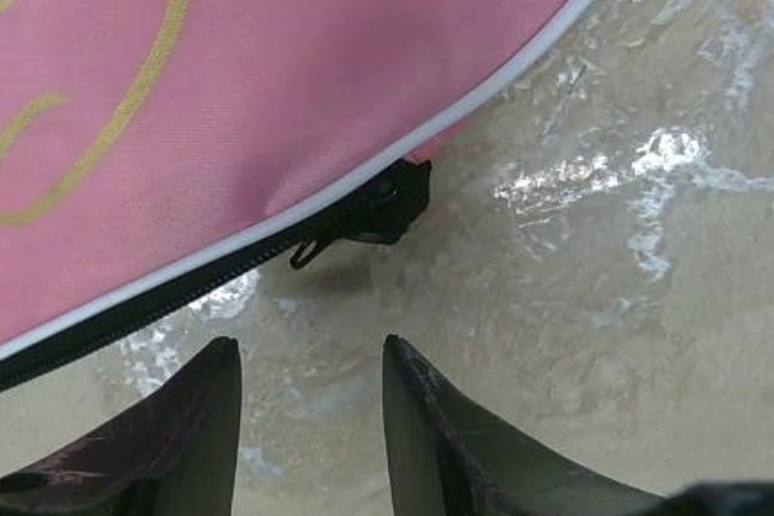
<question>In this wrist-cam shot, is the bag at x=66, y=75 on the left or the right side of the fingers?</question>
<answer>Left.</answer>
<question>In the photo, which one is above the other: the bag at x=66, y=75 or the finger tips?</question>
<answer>The bag at x=66, y=75.</answer>
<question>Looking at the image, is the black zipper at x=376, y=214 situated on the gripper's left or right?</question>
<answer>Right.</answer>
